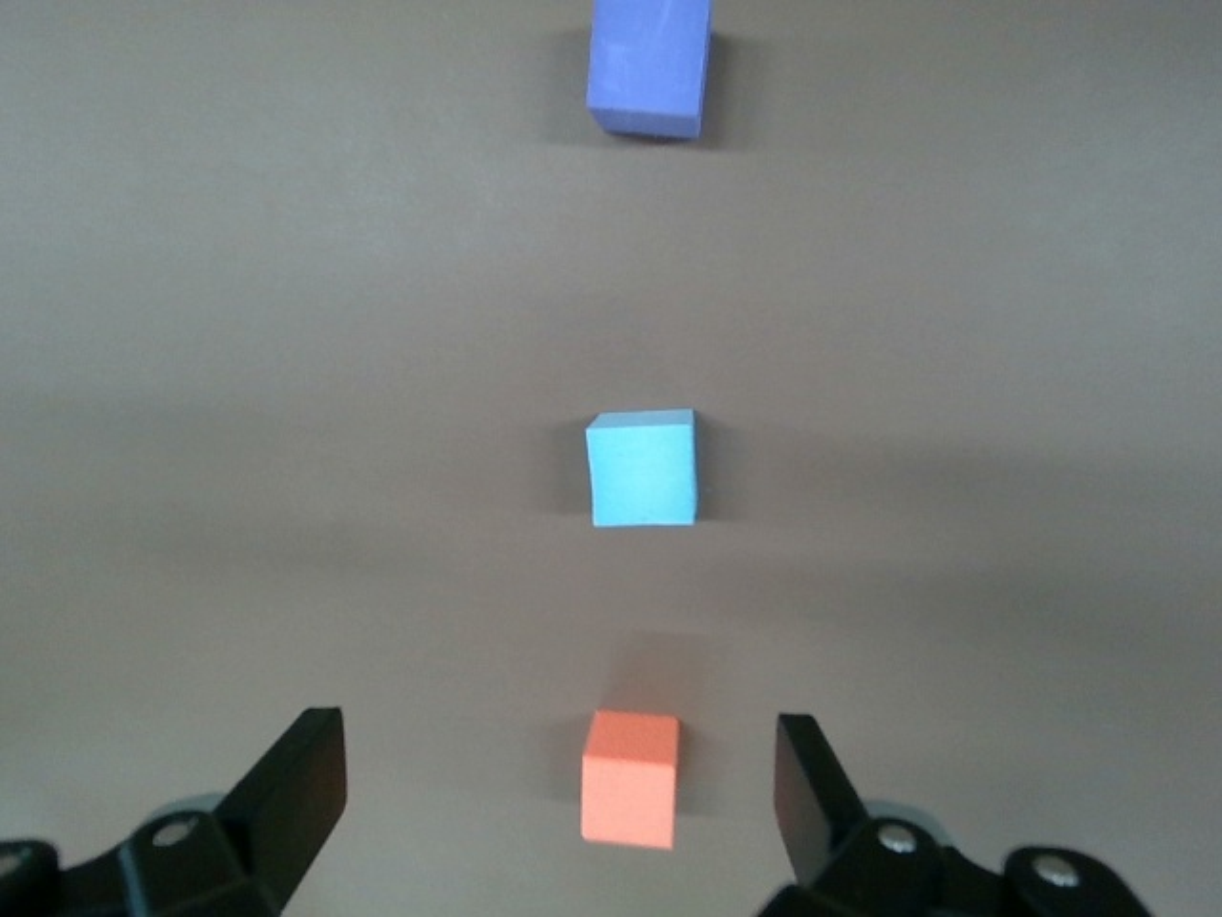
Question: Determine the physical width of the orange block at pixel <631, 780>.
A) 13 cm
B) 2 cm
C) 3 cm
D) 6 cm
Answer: D

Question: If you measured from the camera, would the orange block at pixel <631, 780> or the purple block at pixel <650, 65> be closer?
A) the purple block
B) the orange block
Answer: A

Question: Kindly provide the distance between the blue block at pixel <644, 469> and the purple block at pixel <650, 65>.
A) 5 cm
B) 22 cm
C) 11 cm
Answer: B

